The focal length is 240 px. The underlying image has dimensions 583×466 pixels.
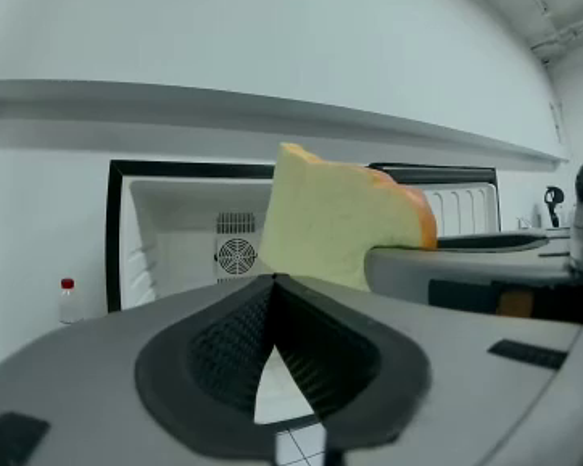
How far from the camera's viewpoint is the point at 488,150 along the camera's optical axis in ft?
4.276

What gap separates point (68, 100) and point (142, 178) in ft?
1.678

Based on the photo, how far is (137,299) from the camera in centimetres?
35.0

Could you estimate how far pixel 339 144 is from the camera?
828 millimetres

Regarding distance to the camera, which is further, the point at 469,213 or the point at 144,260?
the point at 469,213

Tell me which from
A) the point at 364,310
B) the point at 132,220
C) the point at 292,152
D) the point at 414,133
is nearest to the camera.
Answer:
the point at 364,310

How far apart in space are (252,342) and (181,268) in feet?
1.515

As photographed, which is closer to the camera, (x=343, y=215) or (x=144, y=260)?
(x=343, y=215)

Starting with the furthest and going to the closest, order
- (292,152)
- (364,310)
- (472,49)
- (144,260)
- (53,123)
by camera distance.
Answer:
(472,49) > (53,123) > (144,260) > (292,152) > (364,310)

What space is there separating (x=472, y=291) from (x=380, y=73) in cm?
90.6

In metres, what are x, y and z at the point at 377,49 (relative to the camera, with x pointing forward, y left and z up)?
(0.714, -0.346, 0.659)

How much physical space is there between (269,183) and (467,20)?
2013 mm

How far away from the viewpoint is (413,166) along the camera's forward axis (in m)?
0.387

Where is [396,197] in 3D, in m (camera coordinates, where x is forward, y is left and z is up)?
(0.134, -0.060, 0.018)

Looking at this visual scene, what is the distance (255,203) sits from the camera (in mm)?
540

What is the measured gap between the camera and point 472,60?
105.4 centimetres

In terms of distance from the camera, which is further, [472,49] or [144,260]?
[472,49]

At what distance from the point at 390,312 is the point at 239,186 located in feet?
1.021

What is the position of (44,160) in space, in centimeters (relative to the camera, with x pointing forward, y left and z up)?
(45.1, 66.9, 14.7)

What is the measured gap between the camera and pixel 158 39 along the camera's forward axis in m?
0.422

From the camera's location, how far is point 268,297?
10.9 cm

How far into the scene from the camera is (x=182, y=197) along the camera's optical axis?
16.34 inches

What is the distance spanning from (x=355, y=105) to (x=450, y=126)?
554 millimetres
